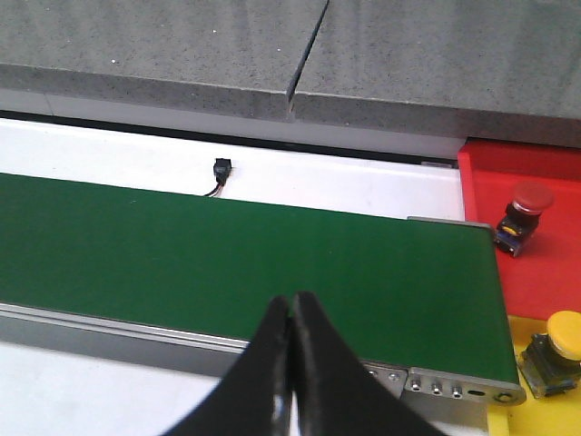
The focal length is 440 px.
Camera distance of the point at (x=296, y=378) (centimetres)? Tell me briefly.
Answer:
Looking through the camera, the point at (x=296, y=378) is about 9.3 centimetres away.
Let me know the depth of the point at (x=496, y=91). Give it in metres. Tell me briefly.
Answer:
The depth of the point at (x=496, y=91) is 0.526 metres.
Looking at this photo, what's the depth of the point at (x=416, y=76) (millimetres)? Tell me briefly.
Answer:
The camera sees the point at (x=416, y=76) at a depth of 552 millimetres.
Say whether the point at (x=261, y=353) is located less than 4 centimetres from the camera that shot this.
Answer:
No.
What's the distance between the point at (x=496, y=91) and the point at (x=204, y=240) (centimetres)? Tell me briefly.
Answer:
The real-world distance between the point at (x=496, y=91) and the point at (x=204, y=240) is approximately 38.0 centimetres.
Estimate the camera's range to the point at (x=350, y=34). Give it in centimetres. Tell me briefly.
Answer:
The range from the camera to the point at (x=350, y=34) is 64.2 centimetres.
